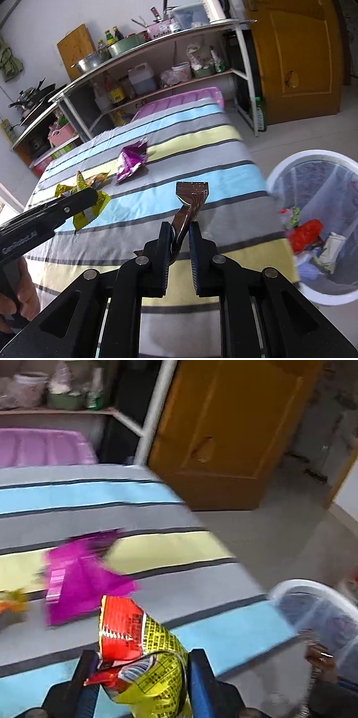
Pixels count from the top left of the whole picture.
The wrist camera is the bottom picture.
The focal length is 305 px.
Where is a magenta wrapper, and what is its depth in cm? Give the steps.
Location: (82, 583)
Edge pixels: (73, 536), (94, 613)
Size in pixels = √((94 - 73)² + (613 - 536)²) = 80 px
True size ≈ 5.4 cm
Depth = focal length · true size / size in pixels = 305 · 5.4 / 80 = 20.6 cm
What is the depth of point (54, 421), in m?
1.013
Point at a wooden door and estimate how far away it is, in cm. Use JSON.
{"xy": [245, 403], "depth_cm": 106.0}
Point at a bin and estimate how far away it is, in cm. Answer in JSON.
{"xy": [344, 616], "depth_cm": 39.0}
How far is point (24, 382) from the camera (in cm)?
80.6
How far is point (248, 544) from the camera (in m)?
1.354
